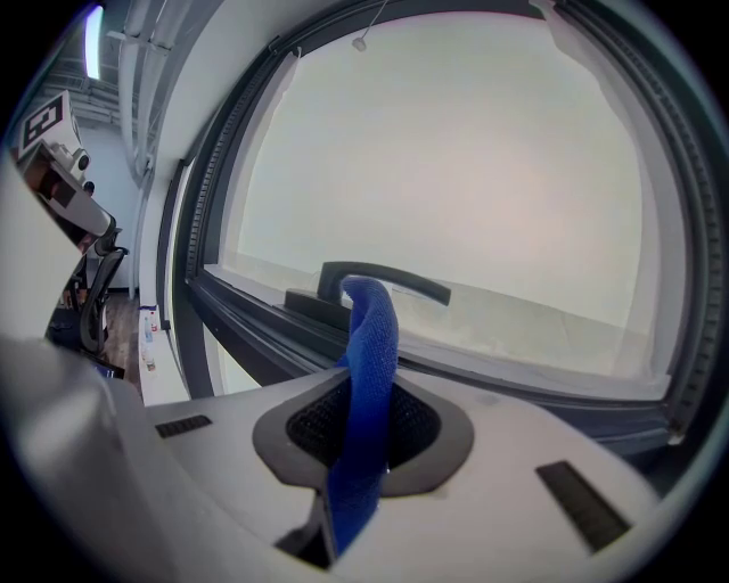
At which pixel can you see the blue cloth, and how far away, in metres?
(371,330), 0.093 metres

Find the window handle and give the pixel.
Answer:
(400, 281)

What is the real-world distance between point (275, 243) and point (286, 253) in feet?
0.124

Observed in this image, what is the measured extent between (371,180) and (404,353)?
0.182m

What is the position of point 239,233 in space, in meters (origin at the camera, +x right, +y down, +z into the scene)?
(-0.279, -0.113, 0.315)

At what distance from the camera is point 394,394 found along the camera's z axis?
0.245 feet

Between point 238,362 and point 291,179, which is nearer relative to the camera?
point 238,362

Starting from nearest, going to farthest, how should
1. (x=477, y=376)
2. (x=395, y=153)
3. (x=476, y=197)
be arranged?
(x=477, y=376) → (x=476, y=197) → (x=395, y=153)

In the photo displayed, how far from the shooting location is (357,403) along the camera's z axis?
7.5cm

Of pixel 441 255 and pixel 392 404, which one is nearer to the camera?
pixel 392 404

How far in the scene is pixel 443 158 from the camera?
0.142 metres

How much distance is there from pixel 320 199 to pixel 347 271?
0.122 metres

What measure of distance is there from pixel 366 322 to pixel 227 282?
0.926ft

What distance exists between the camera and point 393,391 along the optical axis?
76 millimetres

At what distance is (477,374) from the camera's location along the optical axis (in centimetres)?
10.7

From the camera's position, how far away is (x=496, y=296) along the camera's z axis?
130 millimetres

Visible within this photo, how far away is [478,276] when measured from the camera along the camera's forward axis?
0.446ft

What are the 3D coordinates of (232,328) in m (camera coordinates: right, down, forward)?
(-0.164, 0.052, 0.173)

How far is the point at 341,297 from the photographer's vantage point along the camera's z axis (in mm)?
170
